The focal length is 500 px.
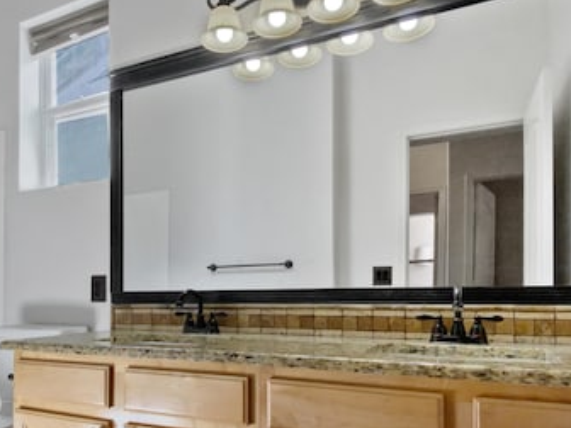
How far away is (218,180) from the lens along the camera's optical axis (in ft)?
6.65

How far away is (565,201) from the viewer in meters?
1.61

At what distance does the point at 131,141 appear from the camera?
87.4 inches

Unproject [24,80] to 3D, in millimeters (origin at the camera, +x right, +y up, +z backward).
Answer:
(-1402, 708, -2599)

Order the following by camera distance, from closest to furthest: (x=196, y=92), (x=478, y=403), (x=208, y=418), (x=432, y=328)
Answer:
1. (x=478, y=403)
2. (x=208, y=418)
3. (x=432, y=328)
4. (x=196, y=92)

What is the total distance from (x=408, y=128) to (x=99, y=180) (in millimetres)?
1405

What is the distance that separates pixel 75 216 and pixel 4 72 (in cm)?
98

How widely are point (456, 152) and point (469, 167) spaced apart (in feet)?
0.21

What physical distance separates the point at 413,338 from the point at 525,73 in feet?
2.88

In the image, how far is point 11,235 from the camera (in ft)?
8.09

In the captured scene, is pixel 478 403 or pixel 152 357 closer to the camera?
pixel 478 403

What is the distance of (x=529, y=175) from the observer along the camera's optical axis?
1.64 metres

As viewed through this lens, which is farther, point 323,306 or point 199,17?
point 199,17

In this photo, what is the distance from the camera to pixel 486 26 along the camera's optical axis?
1740mm

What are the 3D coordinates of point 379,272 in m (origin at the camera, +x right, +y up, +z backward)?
(0.31, -0.21, -1.74)

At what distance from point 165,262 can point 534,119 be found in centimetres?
140

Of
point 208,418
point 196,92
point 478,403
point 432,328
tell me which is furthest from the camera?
point 196,92

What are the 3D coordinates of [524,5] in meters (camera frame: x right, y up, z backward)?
(0.71, 0.62, -1.71)

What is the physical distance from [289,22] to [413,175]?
2.32 ft

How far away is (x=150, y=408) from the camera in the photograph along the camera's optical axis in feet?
4.56

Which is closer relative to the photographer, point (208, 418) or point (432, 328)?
point (208, 418)

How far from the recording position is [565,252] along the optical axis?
1584 millimetres

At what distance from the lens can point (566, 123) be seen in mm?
1637
